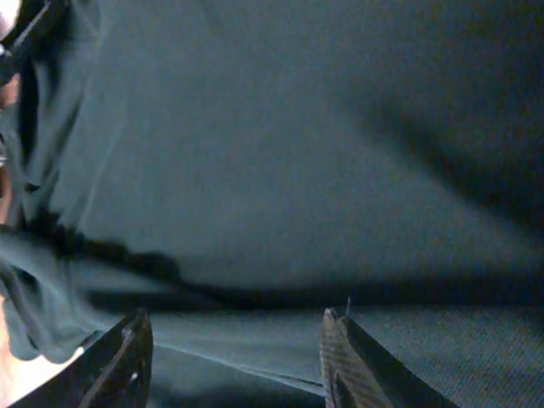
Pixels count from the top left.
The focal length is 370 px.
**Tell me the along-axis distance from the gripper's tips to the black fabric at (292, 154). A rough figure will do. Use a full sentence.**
Counting only the direction the gripper points, the black fabric at (292, 154) is ahead of the jaw tips by 96mm.

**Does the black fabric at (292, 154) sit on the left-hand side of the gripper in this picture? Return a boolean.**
false

